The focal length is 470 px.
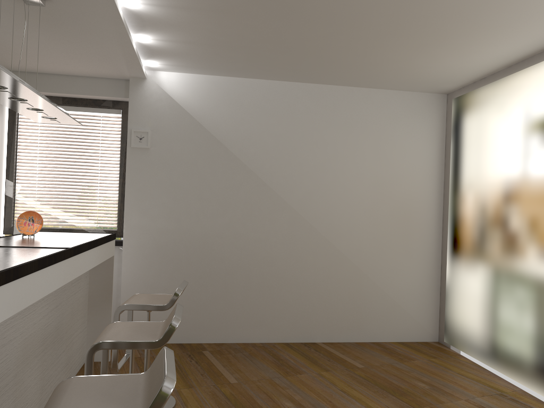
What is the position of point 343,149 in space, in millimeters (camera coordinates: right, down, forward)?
(774, -585, 5064)

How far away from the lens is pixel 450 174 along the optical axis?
16.6 feet

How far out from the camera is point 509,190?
4.10m

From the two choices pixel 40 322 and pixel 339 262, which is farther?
pixel 339 262

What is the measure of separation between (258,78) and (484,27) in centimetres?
228

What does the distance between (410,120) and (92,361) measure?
13.6ft

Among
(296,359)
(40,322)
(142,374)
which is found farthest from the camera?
(296,359)

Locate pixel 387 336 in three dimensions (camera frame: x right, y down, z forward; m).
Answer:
(1.26, 1.44, 5.14)

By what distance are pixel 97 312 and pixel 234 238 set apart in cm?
149

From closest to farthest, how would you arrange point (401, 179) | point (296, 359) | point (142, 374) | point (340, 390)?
point (142, 374)
point (340, 390)
point (296, 359)
point (401, 179)

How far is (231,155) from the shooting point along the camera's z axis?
488 cm

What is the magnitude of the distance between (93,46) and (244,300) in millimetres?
2772

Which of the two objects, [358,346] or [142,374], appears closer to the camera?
[142,374]

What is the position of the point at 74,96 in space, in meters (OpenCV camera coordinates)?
(-2.04, -1.10, 4.86)

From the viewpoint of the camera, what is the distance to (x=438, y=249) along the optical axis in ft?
17.2

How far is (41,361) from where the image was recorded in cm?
293

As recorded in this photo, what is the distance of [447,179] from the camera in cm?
517

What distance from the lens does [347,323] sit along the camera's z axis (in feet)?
16.6

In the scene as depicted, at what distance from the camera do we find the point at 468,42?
3647mm

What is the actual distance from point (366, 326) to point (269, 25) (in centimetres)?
327

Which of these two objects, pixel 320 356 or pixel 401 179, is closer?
pixel 320 356

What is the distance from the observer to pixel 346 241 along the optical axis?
16.6 ft

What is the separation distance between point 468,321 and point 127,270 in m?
3.41
